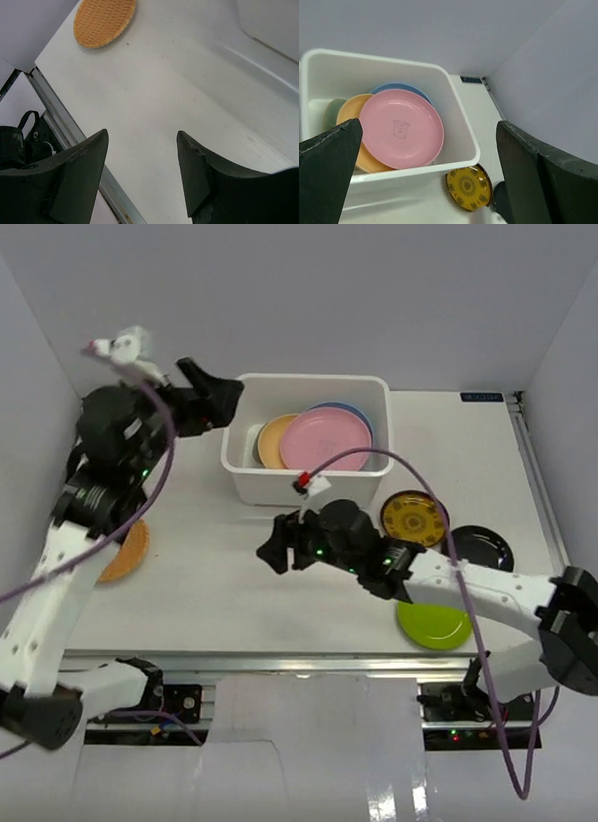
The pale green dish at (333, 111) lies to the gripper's left.
